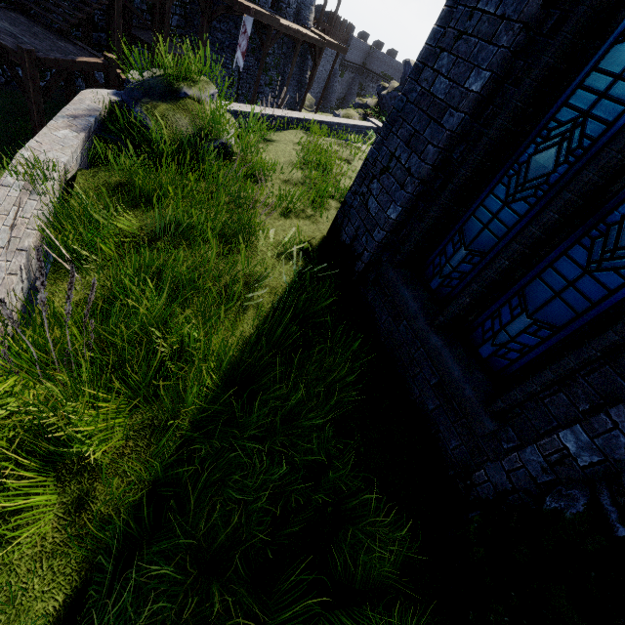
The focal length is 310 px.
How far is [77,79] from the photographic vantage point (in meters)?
16.0

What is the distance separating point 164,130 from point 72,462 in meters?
5.37

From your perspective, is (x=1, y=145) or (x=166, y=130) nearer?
(x=166, y=130)

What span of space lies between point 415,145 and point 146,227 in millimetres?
3595

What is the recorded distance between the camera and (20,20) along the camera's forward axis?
10.9 meters

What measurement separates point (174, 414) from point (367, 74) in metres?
61.4

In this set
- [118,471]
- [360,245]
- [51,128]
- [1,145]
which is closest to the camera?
[118,471]

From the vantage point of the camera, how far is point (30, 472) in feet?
7.24

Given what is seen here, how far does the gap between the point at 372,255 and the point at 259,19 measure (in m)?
20.5

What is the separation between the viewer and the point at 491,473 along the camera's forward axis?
277cm

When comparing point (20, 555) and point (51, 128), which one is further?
point (51, 128)

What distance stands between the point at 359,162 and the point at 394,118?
6512mm

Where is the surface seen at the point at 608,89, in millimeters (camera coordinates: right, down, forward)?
(2325, -1750, 2451)

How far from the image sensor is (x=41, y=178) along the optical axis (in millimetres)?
4098

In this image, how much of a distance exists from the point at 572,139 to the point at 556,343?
1.73 metres

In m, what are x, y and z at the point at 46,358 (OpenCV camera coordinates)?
(-2.25, 0.39, 2.64)

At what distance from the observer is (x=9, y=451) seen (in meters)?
2.23

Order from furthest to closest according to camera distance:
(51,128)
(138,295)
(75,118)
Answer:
1. (75,118)
2. (51,128)
3. (138,295)

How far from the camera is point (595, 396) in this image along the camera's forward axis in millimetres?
2342

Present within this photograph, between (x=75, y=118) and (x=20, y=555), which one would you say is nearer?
(x=20, y=555)

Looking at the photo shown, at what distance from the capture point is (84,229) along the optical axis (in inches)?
140

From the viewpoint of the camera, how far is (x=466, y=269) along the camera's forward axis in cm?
346

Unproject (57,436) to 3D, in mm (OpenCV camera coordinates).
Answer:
(-1799, 870, 2201)
